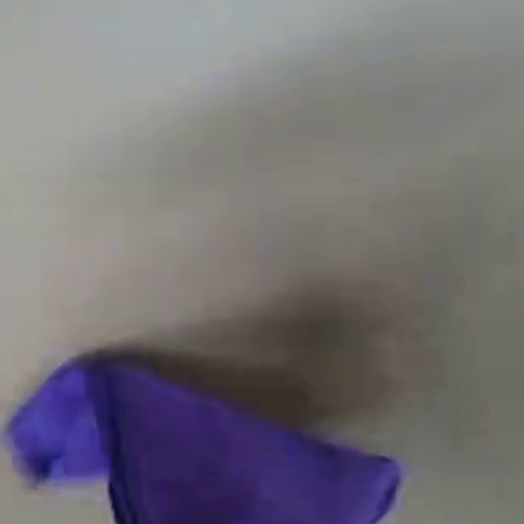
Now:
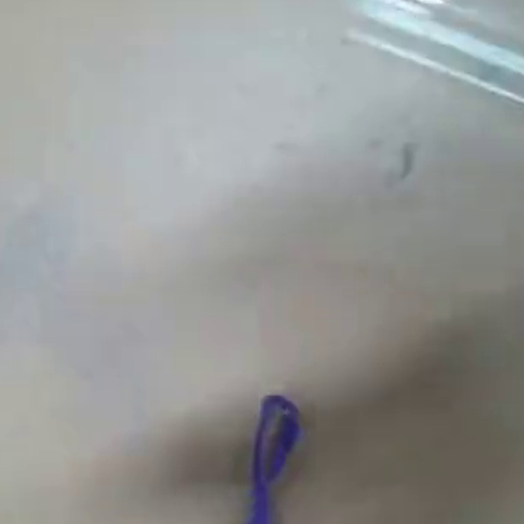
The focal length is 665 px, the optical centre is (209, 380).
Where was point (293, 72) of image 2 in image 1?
out of view
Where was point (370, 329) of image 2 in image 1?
out of view
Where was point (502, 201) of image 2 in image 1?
out of view
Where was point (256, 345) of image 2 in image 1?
out of view
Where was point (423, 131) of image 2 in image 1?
out of view
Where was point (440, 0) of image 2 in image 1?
out of view
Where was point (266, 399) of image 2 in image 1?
out of view
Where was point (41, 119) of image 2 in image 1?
out of view
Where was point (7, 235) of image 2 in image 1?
out of view
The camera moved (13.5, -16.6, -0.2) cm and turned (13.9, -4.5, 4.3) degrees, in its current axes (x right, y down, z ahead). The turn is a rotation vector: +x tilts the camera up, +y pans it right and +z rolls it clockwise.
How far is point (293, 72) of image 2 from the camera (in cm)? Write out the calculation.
In image 1: out of view, so can't triangulate
Depth ≈ 19.6 cm
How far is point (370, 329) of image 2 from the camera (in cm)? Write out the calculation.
In image 1: out of view, so can't triangulate
Depth ≈ 21.3 cm
